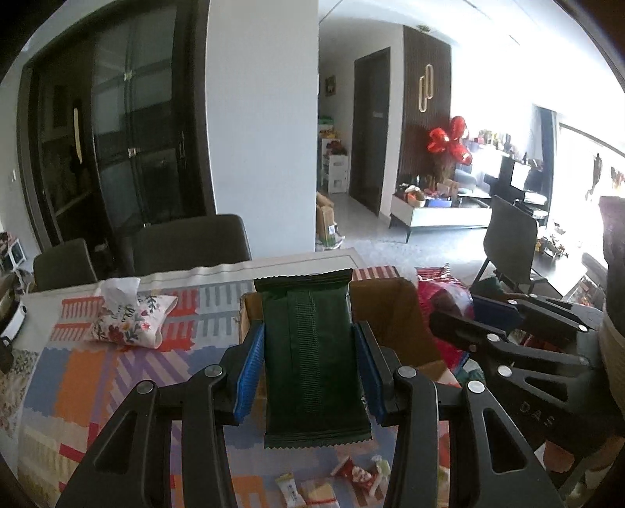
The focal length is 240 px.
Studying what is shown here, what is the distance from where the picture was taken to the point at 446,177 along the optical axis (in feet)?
7.189

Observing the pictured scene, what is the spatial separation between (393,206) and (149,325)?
2437 millimetres

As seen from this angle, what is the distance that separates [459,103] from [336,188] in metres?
2.212

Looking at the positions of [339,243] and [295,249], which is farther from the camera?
[339,243]

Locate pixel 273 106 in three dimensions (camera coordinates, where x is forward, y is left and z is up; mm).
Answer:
(1048, 190, 830)

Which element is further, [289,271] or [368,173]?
[368,173]

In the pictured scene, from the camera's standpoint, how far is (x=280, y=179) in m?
1.286

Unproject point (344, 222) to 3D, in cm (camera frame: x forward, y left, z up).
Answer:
(264.5, -38.8, 47.9)

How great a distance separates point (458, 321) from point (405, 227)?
93.91 inches

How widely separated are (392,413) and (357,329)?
0.050 meters

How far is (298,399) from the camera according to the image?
3.91 inches

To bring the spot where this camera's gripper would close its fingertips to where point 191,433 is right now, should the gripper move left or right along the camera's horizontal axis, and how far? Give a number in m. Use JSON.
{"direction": "left", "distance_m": 0.033}

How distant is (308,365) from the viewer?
0.104 m

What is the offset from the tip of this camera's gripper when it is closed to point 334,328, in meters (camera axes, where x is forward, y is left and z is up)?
(-0.019, -0.012, 0.005)

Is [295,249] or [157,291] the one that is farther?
[295,249]

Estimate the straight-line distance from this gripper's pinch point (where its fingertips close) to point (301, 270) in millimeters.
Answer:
475

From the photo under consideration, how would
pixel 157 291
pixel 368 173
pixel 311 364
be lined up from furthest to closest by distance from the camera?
pixel 368 173 → pixel 157 291 → pixel 311 364

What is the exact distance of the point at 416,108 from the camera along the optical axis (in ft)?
6.086

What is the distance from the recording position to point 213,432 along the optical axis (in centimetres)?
5.2

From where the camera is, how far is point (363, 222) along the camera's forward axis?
2668 mm

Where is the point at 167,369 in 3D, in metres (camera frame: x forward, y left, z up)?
(0.345, 0.253, -0.185)

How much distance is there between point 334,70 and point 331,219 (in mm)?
3323

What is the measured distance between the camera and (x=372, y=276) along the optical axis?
0.582 metres

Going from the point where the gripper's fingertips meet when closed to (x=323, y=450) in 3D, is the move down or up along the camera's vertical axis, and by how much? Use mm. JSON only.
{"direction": "down", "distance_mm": 214}

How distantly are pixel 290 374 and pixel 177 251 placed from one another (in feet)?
2.124

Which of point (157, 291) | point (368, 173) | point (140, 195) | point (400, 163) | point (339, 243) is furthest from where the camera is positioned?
point (368, 173)

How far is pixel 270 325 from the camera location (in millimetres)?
111
